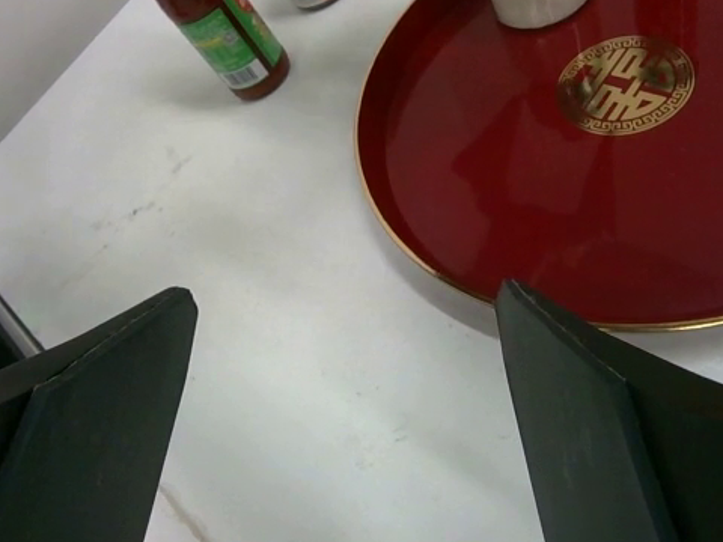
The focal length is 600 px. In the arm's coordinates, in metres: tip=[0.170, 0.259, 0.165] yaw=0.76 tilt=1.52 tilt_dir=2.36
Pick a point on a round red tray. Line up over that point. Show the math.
Round red tray: at (634, 158)
Going straight down, the gripper lands at: (498, 447)
Error right in the image ~ 0.090 m
Error up in the image ~ 0.127 m
Image right, in the arm's axes = (cos(yaw), sin(yaw)) = (cos(0.76), sin(0.76)) = (0.725, 0.689)
Image up, in the arm's axes = (-sin(yaw), cos(yaw)) = (-0.689, 0.725)
Move = error right * image right + error up * image up = 0.090 * (0.725, 0.689) + 0.127 * (-0.689, 0.725) = (-0.022, 0.154) m
Target = tip + move = (0.170, 0.259) + (-0.022, 0.154) = (0.148, 0.413) m
Distance to move = sqrt((-0.022)**2 + 0.154**2) = 0.156 m
Lined up already (within 0.02 m)? 0.156 >= 0.02, so no
